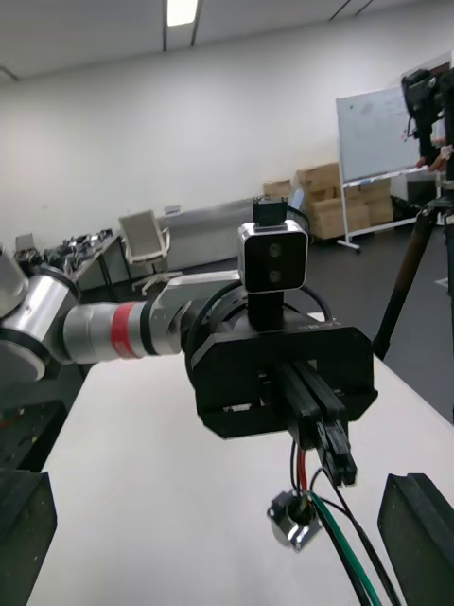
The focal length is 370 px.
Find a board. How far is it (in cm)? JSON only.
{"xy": [371, 133], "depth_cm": 396.5}
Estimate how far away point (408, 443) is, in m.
0.580
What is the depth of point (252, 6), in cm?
369.5
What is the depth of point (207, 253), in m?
5.038
